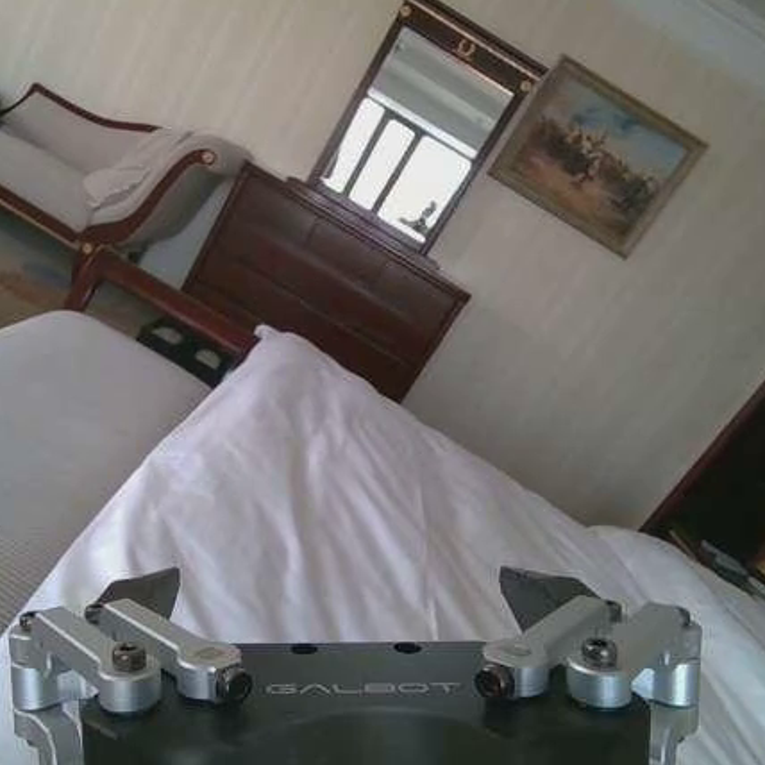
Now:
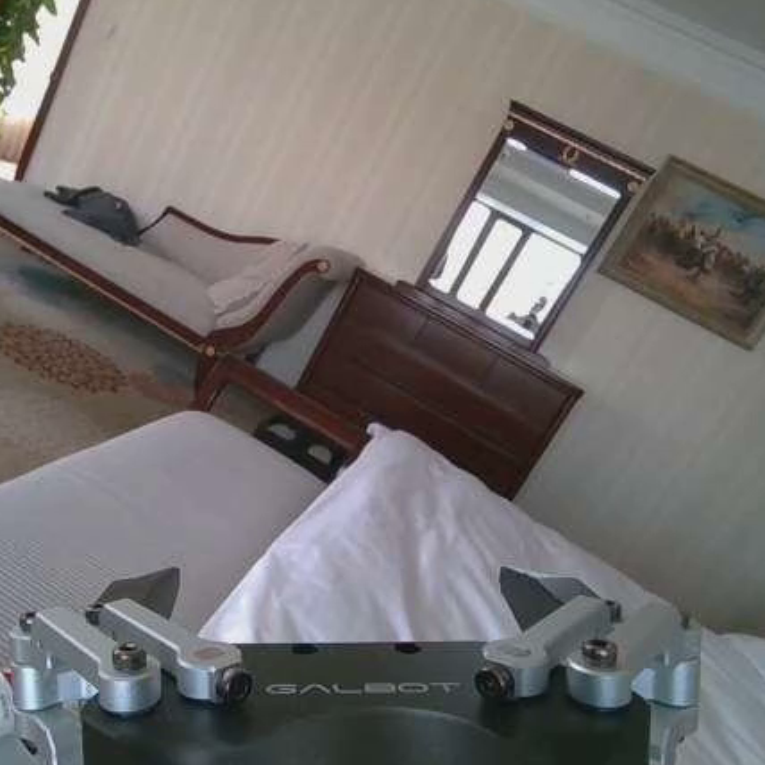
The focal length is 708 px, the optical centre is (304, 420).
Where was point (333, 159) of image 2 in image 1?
[218, 39]
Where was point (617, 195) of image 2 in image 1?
[510, 95]
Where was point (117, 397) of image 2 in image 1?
out of view
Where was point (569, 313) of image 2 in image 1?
[459, 217]
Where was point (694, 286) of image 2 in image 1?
[578, 193]
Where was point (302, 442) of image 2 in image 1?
[190, 347]
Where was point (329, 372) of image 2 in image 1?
[216, 273]
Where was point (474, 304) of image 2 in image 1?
[366, 205]
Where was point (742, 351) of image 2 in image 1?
[618, 259]
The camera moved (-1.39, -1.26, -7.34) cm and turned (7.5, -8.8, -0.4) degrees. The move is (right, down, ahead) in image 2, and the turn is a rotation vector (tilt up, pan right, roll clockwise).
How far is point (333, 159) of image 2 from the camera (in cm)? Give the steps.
Match in image 1: (218, 39)
Lens distortion: small
Corrected for the turn = (218, 39) rotated by (-7.5, 8.8, 0.4) degrees = (331, 153)
Disparity in y = 153 - 159 = -6 px, too small to triangulate
Depth ~ 365.9 cm
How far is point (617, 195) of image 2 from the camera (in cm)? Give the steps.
Match in image 1: (510, 95)
Lens distortion: small
Corrected for the turn = (510, 95) rotated by (-7.5, 8.8, 0.4) degrees = (622, 188)
Disparity in y = 188 - 195 = -7 px, too small to triangulate
Depth ~ 333.3 cm
